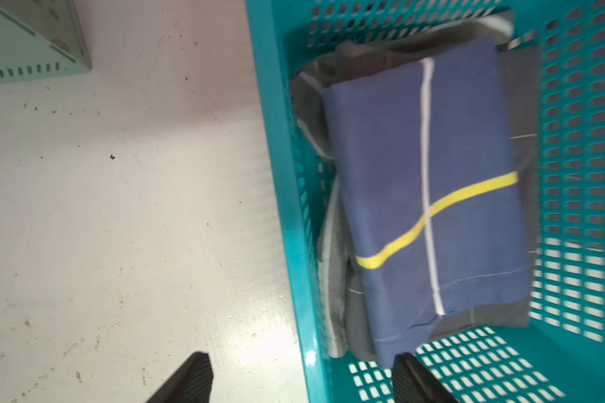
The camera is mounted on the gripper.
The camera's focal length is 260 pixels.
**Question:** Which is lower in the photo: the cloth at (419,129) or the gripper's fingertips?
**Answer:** the gripper's fingertips

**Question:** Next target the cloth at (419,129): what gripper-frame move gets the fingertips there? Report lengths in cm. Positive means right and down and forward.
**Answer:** [8.4, -6.1, 13.0]

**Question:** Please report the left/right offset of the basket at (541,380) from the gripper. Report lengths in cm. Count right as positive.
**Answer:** 21.3

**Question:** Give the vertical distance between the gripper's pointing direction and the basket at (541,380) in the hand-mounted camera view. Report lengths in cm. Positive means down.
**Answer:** 13.1

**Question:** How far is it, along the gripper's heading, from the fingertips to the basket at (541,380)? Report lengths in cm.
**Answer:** 8.1

